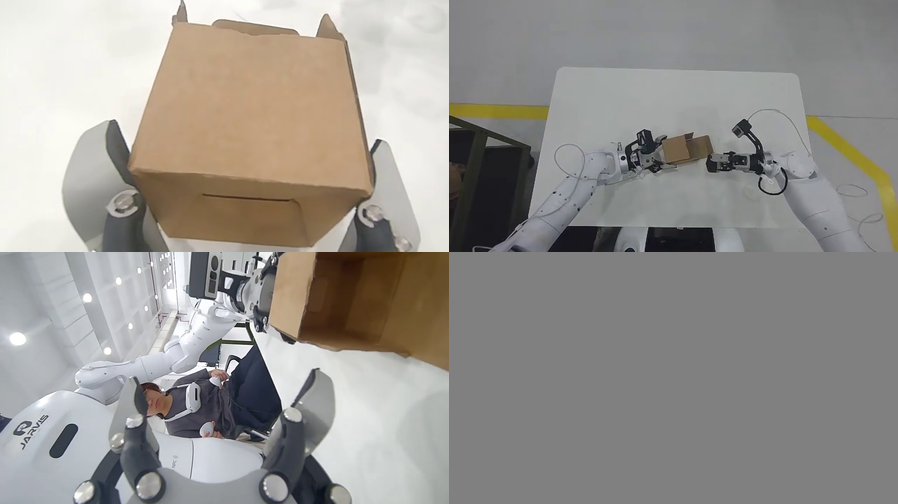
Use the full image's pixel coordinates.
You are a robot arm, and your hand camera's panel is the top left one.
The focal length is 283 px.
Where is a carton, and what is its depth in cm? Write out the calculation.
Location: (254, 129)
Opposite edges: (139, 125), (365, 134)
Size in the image = sqrt((365 - 139)^2 + (134 - 125)^2) = 226 px
Physical size: about 8.1 cm
Distance from the camera = focal length * physical size / size in the image = 283 * 8.1 / 226 = 10.1 cm
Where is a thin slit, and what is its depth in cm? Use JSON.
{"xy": [248, 198], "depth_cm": 10.3}
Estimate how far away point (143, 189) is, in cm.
10.0
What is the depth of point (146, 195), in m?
0.10
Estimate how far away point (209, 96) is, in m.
0.11
